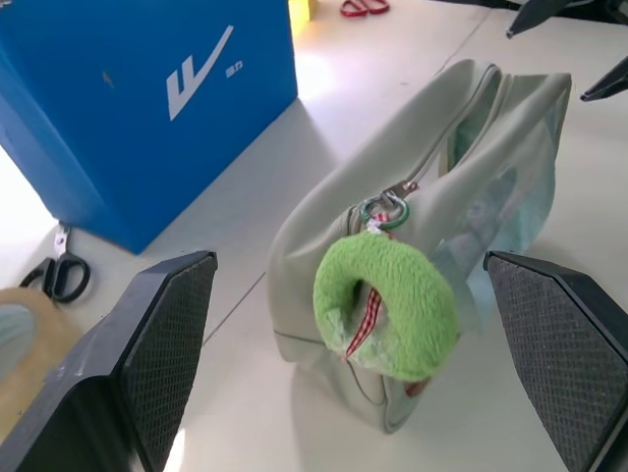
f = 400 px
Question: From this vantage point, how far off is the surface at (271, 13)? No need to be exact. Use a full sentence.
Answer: The depth of the surface at (271, 13) is 17 in.

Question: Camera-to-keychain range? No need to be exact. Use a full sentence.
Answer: The depth of the keychain is 6 in.

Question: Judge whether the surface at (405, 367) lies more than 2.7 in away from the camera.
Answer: yes

